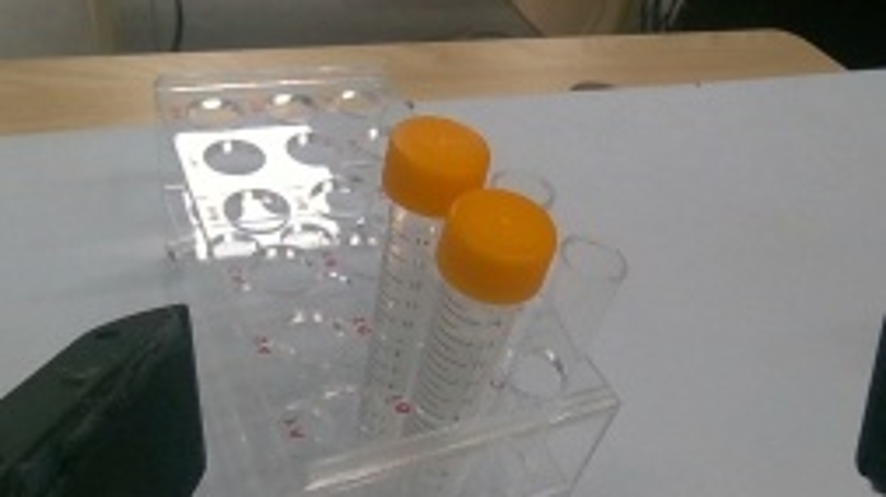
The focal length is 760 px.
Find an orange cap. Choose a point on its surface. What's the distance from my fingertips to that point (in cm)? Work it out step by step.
Where the fingertips would meet: at (518, 342), depth ≈ 11.2 cm
Orange cap: at (495, 250), depth ≈ 13.3 cm
Ahead = object depth − fingertip depth = 13.3 − 11.2 = 2.1 cm
Right of the fingertips ≈ -0.2 cm
Down from the fingertips ≈ -1.6 cm
Distance = √(ahead² + right² + down²) = √(2.1² + (-0.2)² + (-1.6)²) = 2.6 cm
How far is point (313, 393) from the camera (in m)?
0.17
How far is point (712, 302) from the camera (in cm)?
33.0
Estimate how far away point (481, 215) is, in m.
0.14
